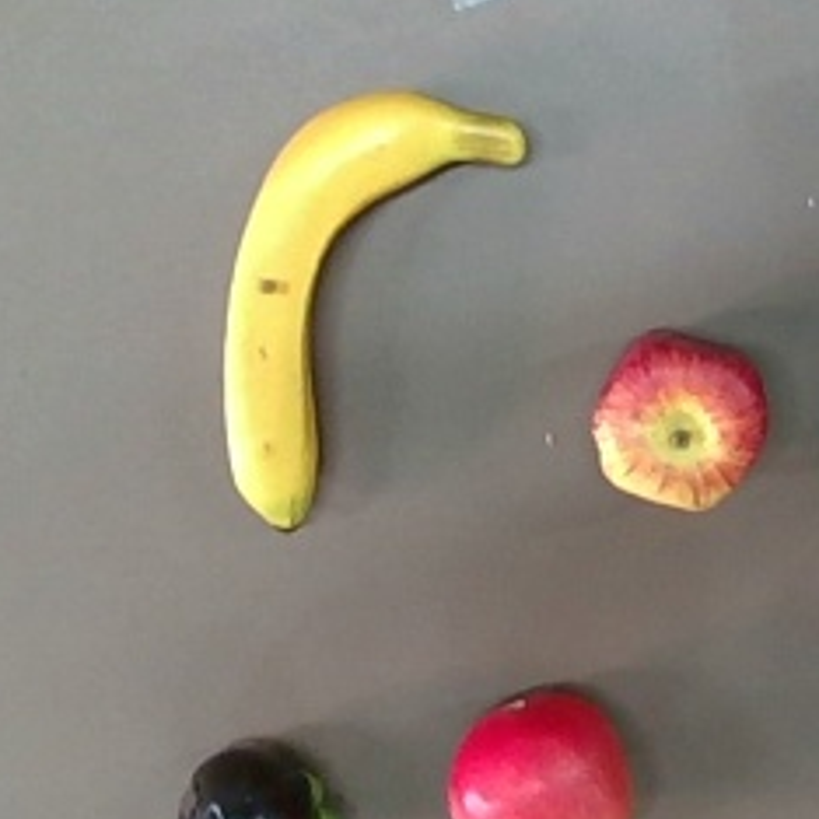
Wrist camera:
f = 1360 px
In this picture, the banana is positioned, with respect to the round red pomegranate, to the left.
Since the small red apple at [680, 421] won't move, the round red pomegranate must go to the right in the image to meet it.
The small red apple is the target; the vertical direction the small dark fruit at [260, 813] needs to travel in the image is up.
